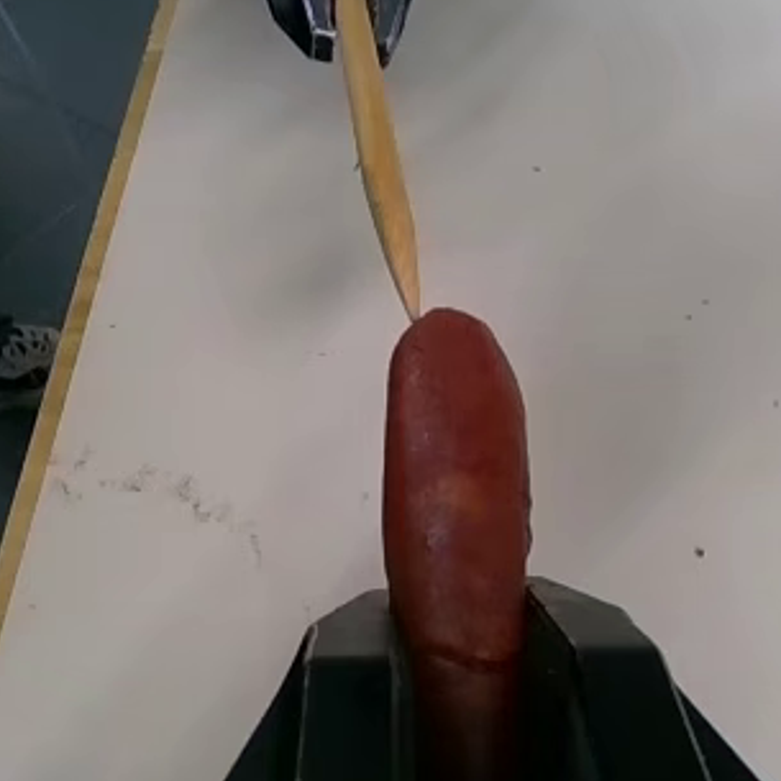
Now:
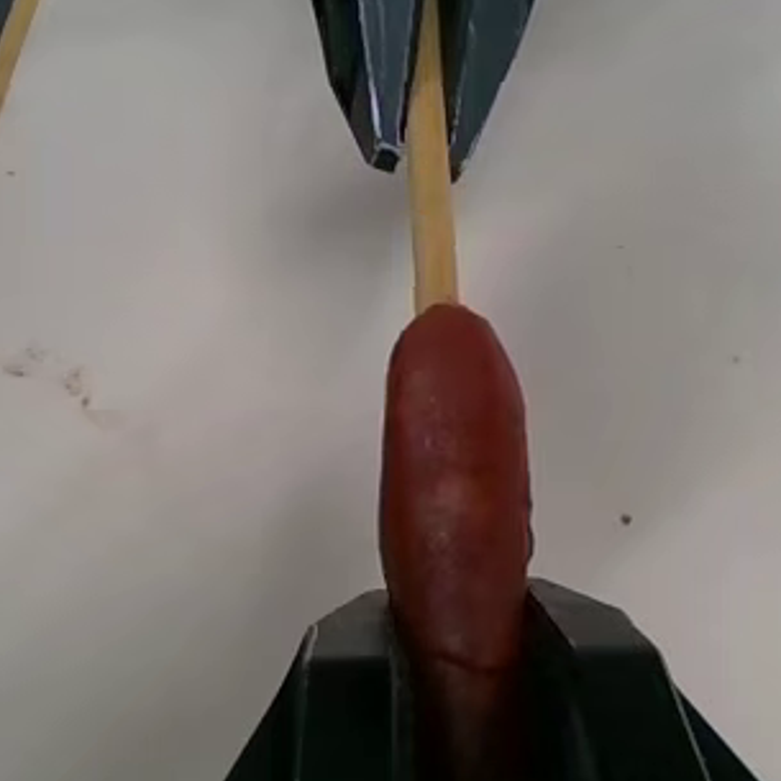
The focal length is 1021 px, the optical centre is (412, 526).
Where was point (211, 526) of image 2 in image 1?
[319, 600]
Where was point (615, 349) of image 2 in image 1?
[664, 407]
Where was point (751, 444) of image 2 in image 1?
out of view
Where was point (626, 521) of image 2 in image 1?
[699, 555]
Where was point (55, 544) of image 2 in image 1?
[181, 630]
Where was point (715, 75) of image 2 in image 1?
[715, 173]
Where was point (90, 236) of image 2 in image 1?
[186, 369]
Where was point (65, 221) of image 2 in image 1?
[163, 359]
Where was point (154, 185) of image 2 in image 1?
[237, 321]
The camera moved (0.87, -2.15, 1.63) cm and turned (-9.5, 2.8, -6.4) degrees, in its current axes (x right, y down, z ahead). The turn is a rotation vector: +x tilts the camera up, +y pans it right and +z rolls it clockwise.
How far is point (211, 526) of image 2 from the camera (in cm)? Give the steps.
Match in image 1: (319, 600)
Lens distortion: small
Without the rotation = (319, 600) rotated by (9.5, -2.8, 6.4) degrees = (270, 417)
Disparity in y = 417 - 526 = -109 px
Pixels from centre = 417 - 526 = -109 px
Depth = (focal length * move down - pixels from centre * move ahead) / disparity = (1021 * (-2.15) - (-109) * 1.63) / (-109) = (-2195.15 - (-177.67)) / (-109) = -2017.48 / (-109) = 18.5 cm
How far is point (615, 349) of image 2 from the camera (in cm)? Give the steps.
Match in image 1: (664, 407)
Lens distortion: small
Without the rotation = (664, 407) rotated by (9.5, -2.8, 6.4) degrees = (640, 260)
Disparity in y = 260 - 349 = -89 px
Pixels from centre = 260 - 526 = -266 px
Depth = (focal length * move down - pixels from centre * move ahead) / disparity = (1021 * (-2.15) - (-266) * 1.63) / (-89) = (-2195.15 - (-433.58)) / (-89) = -1761.57 / (-89) = 19.8 cm
